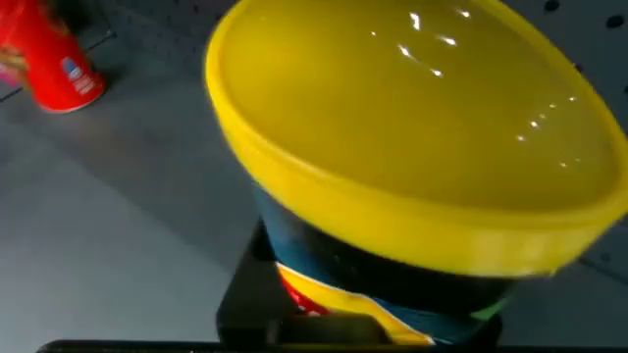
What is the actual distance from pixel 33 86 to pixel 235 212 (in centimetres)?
22.5

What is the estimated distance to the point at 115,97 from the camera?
13.46 inches

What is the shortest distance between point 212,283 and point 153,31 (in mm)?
288

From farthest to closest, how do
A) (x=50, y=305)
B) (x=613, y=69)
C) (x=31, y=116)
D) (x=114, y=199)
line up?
(x=31, y=116)
(x=114, y=199)
(x=50, y=305)
(x=613, y=69)

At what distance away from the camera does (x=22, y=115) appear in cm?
32.5

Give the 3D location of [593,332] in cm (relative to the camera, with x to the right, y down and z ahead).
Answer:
(19.1, 10.6, 22.0)

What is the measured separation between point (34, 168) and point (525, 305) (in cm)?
42.0

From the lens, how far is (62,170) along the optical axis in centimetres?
28.9

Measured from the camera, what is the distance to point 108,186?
0.280 m

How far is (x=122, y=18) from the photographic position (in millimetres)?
375

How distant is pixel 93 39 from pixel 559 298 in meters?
0.555

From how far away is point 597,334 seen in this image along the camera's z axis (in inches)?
8.63

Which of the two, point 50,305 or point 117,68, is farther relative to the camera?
point 117,68

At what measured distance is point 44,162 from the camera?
293mm

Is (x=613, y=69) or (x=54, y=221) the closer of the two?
(x=613, y=69)

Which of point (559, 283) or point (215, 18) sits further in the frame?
point (215, 18)

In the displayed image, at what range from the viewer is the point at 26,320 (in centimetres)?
21.8

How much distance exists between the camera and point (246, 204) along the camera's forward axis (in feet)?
0.898

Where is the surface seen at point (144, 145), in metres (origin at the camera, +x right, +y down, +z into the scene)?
(-0.161, -0.030, 0.306)

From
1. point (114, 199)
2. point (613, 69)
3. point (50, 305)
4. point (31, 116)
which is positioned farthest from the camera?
point (31, 116)

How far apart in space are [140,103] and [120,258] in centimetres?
17.2

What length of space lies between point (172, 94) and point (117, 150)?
0.276 feet

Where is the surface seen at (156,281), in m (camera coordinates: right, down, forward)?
(-0.115, 0.077, 0.235)
